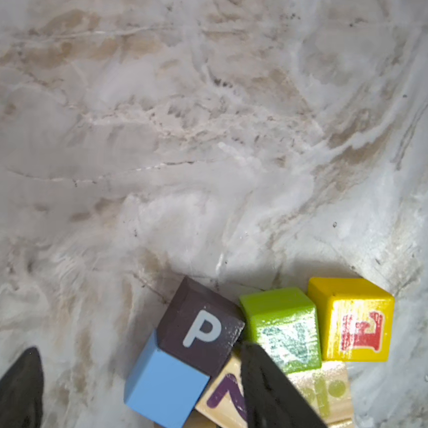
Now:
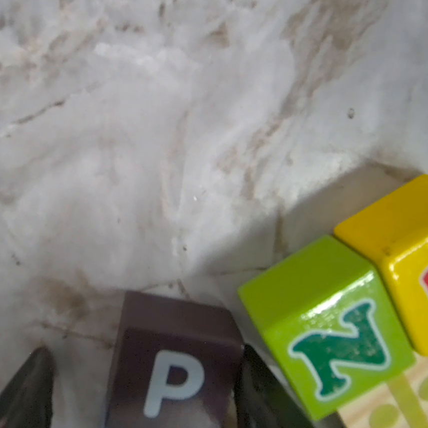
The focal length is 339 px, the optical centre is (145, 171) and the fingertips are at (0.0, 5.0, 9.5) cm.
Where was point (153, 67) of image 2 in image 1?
[243, 163]
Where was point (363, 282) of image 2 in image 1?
[309, 311]
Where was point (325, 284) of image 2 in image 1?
[289, 305]
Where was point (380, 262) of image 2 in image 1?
[323, 303]
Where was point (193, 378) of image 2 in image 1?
[214, 331]
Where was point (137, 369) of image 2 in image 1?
[185, 314]
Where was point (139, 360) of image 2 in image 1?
[188, 310]
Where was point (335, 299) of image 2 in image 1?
[293, 314]
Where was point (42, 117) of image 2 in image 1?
[179, 166]
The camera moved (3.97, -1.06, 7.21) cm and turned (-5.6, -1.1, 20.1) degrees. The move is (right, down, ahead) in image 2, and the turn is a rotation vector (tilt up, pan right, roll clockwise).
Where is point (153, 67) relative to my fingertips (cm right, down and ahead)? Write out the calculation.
Match in image 1: (243, 163)
Lens distortion: small
With the camera's turn undone = (243, 163) rotated by (5.6, 1.1, -20.1) degrees = (236, 95)
Parallax in x = 236 - 153 = 83 px
Pixels from centre = 236 - 145 = 91 px
Depth = (focal length · move right - pixels from centre · move ahead) / parallax = (339 · 3.97 - 91 · 7.21) / 83 = (1345.83 - 656.11) / 83 = 689.72 / 83 = 8.3 cm
Right of the camera ≈ 0.2 cm
Down from the camera ≈ -2.4 cm
From the fingertips = (right, down, depth) - fingertips = (0.2, -2.4, 8.3) - (0.0, 5.0, 9.5) = (0.2, -7.4, -1.2) cm
Would the fingertips close on that exact spot? no
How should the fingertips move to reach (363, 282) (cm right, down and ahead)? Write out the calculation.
Match in image 1: (309, 311)
Lens distortion: small, but non-square pixels can throw off triangulation
Depth by eye ≈ 7.6 cm
Right of the camera ≈ 4.9 cm
Down from the camera ≈ 2.3 cm
From the fingertips = (right, down, depth) - fingertips = (4.9, 2.3, 7.6) - (0.0, 5.0, 9.5) = (4.9, -2.7, -1.9) cm
Would the fingertips close on that exact spot? no
